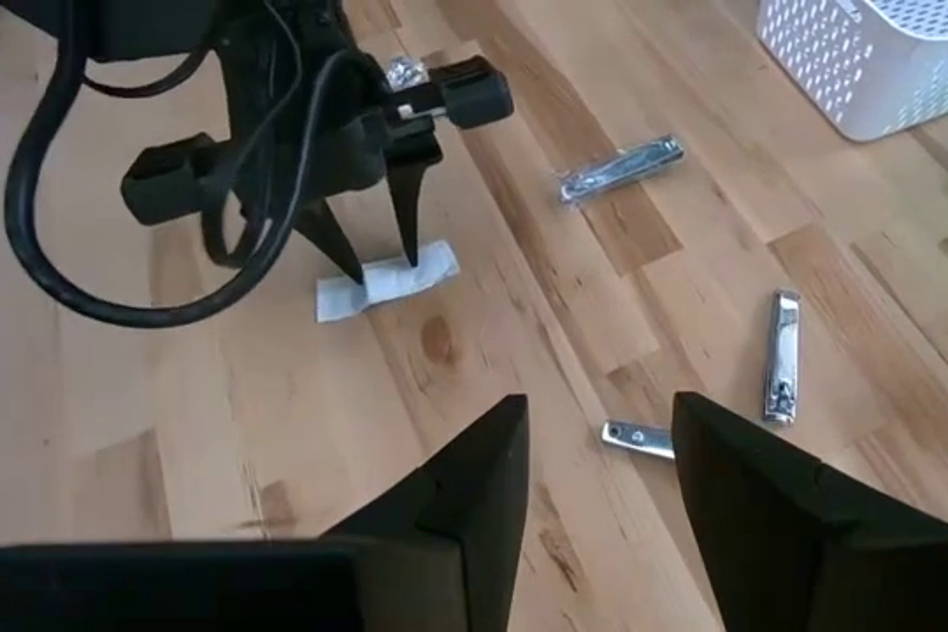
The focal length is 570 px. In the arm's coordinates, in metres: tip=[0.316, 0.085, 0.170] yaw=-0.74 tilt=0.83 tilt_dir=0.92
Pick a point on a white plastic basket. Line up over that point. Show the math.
White plastic basket: pixel (913, 62)
Going straight down, the gripper lands at: (611, 527)
Error right in the picture ≈ 0.171 m
Error up in the picture ≈ 0.225 m
Picture right, in the arm's axes = (cos(yaw), sin(yaw)) = (cos(-0.74), sin(-0.74)) = (0.738, -0.674)
Picture up, in the arm's axes = (-sin(yaw), cos(yaw)) = (0.674, 0.738)
Move = error right × picture right + error up × picture up = 0.171 × (0.738, -0.674) + 0.225 × (0.674, 0.738) = (0.278, 0.051) m
New position = tip + move = (0.316, 0.085) + (0.278, 0.051) = (0.594, 0.136) m
Length of the move = √(0.278² + 0.051²) = 0.283 m
Already lined up (within 0.02 m)? 0.283 ≥ 0.02, so no
